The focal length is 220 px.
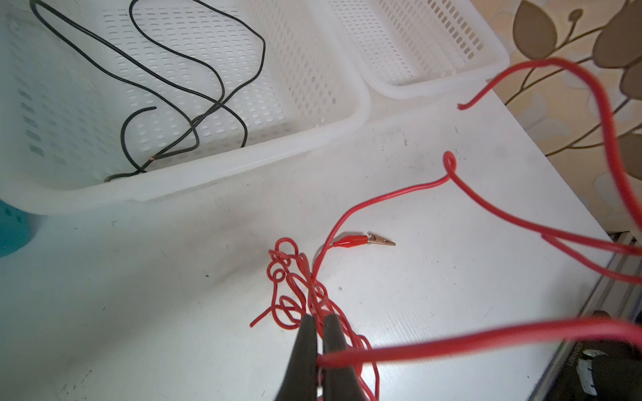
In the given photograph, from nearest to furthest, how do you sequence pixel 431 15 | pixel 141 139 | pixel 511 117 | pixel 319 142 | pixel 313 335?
pixel 313 335
pixel 319 142
pixel 141 139
pixel 431 15
pixel 511 117

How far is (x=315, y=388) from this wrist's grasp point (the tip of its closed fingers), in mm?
33

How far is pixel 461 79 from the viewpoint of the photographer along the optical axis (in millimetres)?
261

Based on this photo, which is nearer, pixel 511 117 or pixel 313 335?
pixel 313 335

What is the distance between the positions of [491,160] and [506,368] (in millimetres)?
294

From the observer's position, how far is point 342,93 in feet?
0.76

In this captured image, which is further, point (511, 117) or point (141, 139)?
point (511, 117)

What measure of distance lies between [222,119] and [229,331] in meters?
0.22

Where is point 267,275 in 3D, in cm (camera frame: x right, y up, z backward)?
(-5.6, -7.4, -23.5)

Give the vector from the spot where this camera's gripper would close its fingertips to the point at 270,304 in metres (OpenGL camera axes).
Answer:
(-0.051, -0.049, -0.135)

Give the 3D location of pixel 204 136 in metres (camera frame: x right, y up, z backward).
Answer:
(-0.137, 0.071, -0.263)

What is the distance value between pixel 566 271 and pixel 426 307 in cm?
27.4

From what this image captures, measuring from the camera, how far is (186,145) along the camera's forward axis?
0.834ft

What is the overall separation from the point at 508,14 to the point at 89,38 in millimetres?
702

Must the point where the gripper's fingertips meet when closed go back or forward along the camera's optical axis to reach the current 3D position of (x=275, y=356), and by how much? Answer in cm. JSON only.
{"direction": "forward", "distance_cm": 12.2}

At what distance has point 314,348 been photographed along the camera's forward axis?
0.239 feet

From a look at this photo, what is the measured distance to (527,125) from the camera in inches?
19.47

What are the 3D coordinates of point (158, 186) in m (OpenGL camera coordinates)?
(-0.103, 0.008, -0.141)

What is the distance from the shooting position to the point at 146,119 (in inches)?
9.89

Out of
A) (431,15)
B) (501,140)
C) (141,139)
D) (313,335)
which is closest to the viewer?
(313,335)

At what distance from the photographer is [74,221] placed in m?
0.21

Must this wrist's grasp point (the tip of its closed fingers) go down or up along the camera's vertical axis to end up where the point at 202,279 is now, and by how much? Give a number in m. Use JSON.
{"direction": "down", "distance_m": 0.023}

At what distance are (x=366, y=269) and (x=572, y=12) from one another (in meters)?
0.56

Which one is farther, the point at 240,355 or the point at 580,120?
the point at 580,120

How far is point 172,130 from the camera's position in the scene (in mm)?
255

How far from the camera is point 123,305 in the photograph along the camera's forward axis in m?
0.20

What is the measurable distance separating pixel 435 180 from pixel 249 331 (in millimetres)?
314
